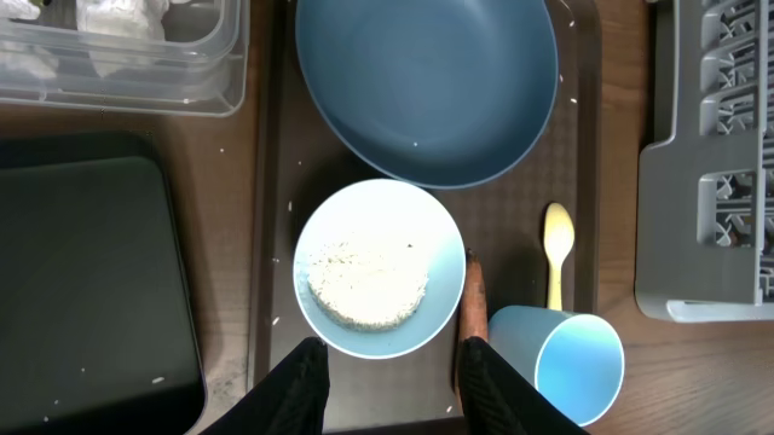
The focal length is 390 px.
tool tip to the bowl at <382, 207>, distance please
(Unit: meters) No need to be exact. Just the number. 0.20
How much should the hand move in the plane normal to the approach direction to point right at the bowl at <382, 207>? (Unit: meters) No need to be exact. 0.01 to the left / 0.05 down
